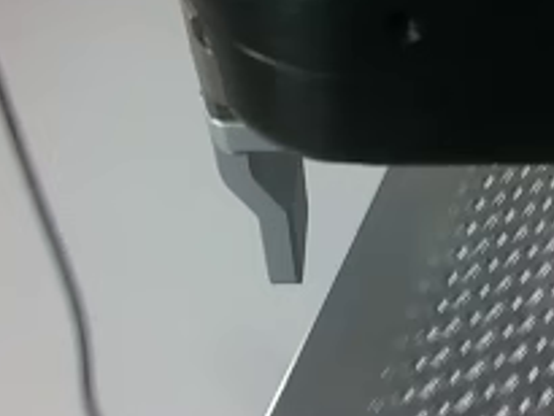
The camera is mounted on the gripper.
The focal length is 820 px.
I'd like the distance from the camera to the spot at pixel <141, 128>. 21.3 inches
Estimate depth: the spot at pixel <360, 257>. 19.0 inches
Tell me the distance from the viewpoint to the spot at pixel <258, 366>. 17.4 inches
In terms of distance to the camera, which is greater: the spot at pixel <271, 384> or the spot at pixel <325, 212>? the spot at pixel <325, 212>
